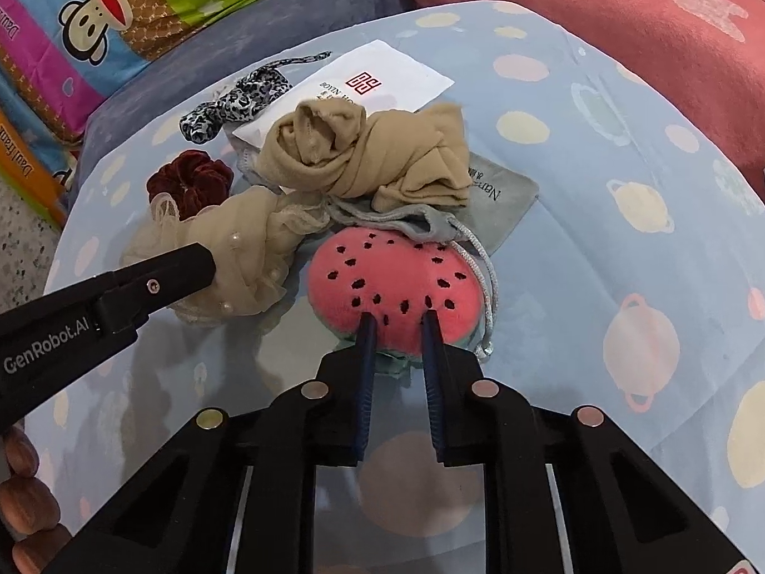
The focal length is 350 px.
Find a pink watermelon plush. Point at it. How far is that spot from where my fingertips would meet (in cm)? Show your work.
Where the fingertips would meet: at (402, 334), depth ≈ 12.9 cm
Pink watermelon plush: at (361, 270), depth ≈ 12.6 cm
Forward = object depth - fingertip depth = 12.6 - 12.9 = -0.3 cm
Right of the fingertips ≈ -1.5 cm
Down from the fingertips ≈ -2.5 cm
Straight-line distance = sqrt(forward^2 + right^2 + down^2) = sqrt((-0.3)^2 + (-1.5)^2 + (-2.5)^2) = 2.9 cm
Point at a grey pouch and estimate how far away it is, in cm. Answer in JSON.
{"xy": [503, 195], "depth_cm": 17.1}
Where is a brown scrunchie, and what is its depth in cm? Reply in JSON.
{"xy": [197, 183], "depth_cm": 20.6}
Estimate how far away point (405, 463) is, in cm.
11.5
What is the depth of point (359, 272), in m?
0.126
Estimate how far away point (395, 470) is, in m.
0.114
